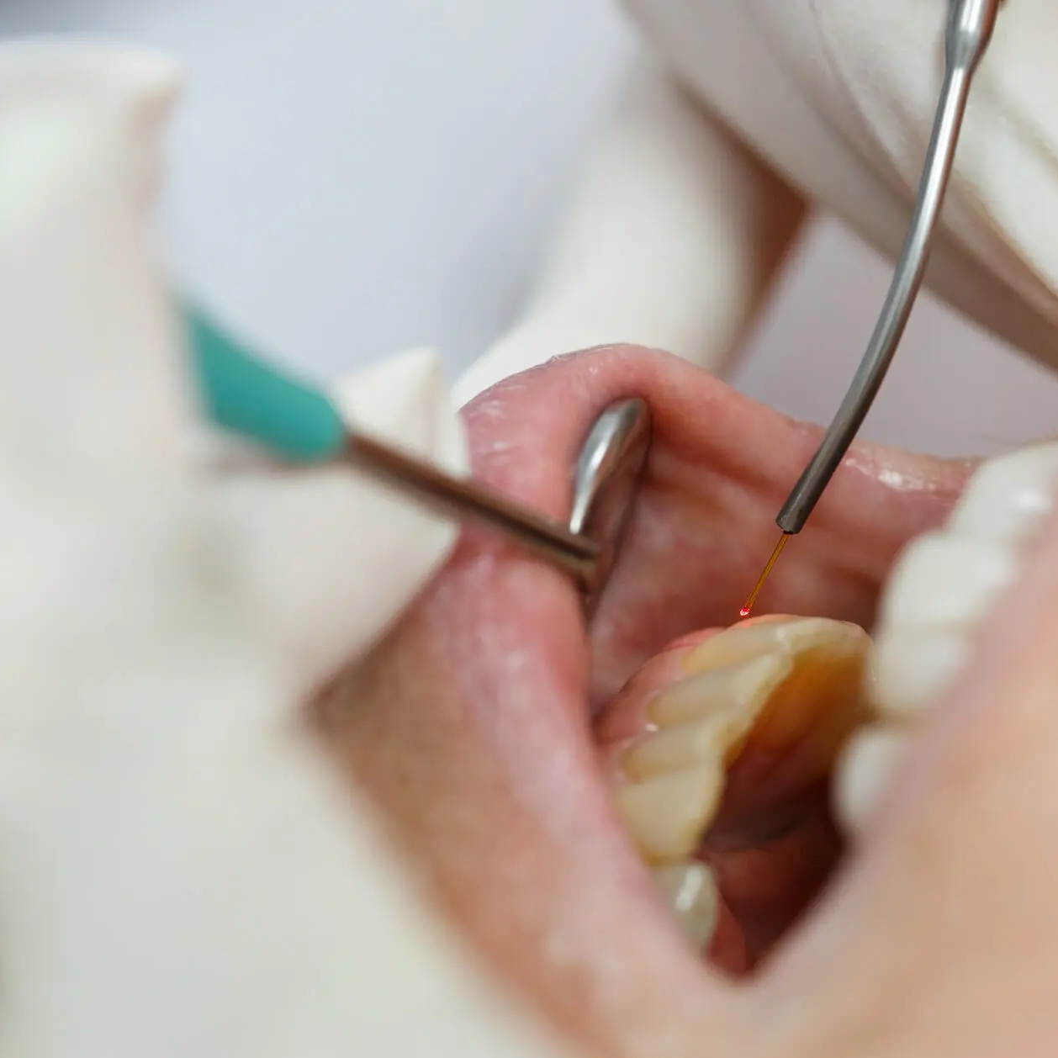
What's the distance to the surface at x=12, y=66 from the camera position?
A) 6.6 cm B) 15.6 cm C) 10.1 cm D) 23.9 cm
B)
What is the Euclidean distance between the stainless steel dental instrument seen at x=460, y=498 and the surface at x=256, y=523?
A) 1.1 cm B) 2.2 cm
B)
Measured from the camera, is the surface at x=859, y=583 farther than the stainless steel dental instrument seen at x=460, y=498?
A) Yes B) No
A)
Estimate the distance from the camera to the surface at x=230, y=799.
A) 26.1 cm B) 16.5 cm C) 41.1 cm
B)
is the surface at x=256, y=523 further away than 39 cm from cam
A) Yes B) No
B)
